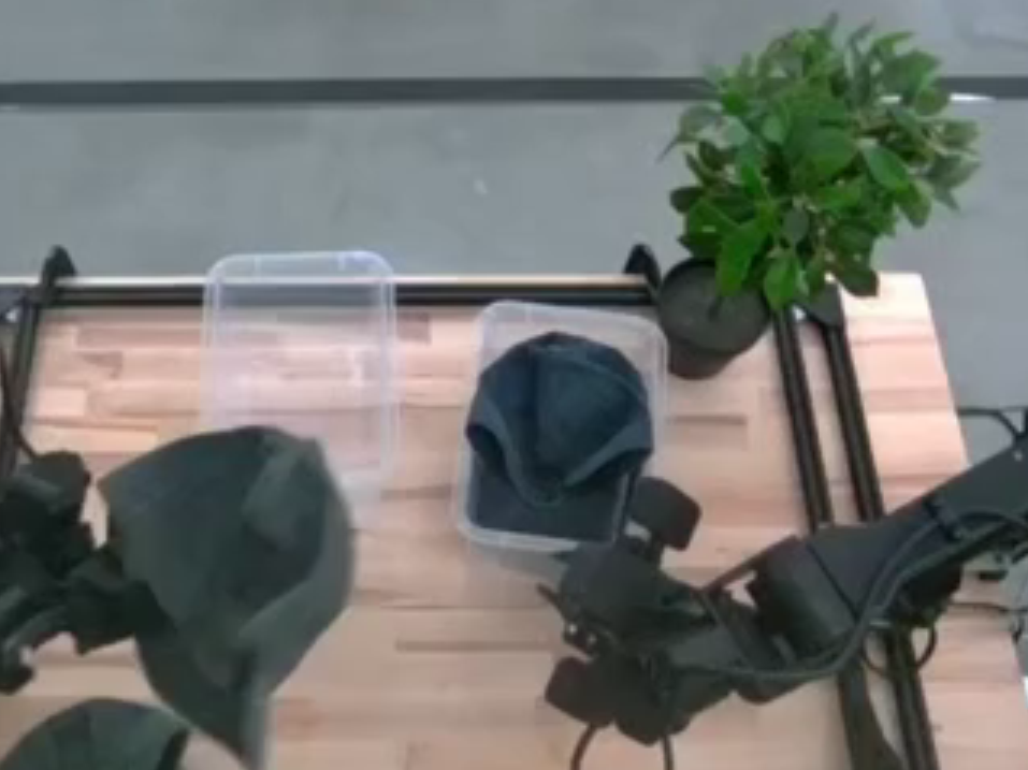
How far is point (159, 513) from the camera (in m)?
0.733
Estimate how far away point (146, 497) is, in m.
0.717
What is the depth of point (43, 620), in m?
0.618
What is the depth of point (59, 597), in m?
0.625
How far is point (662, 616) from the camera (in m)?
0.717
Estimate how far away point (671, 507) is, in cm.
76.7
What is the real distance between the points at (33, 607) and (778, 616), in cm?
45.8
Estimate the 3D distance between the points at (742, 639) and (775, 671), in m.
0.027
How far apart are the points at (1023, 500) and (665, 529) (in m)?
0.231
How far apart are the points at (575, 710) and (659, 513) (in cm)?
15.7
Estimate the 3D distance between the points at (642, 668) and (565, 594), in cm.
9.5
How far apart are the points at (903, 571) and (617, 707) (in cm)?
19.4
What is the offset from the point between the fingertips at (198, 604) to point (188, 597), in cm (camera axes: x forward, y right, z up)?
-0.3, -0.5, 0.4
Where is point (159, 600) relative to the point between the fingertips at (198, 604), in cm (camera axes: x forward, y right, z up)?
-0.4, -2.3, 0.3
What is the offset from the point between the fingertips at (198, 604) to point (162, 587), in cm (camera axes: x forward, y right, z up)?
0.2, -2.2, 1.0
